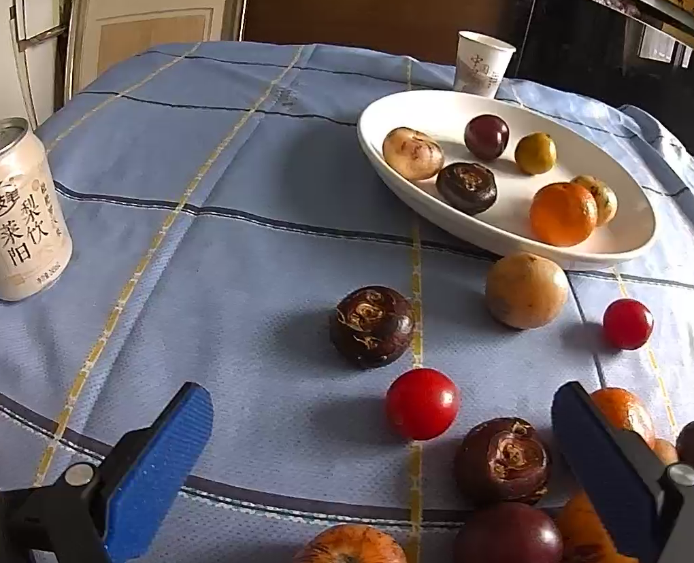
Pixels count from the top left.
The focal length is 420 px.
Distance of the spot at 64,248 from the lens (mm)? 209 millimeters
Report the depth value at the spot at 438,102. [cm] 37.9 centimeters
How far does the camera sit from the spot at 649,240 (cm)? 23.8 centimeters
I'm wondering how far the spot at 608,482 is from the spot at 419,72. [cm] 56.5 centimeters
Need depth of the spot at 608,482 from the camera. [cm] 7.0 centimeters
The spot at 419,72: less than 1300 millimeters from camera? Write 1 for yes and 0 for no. 1
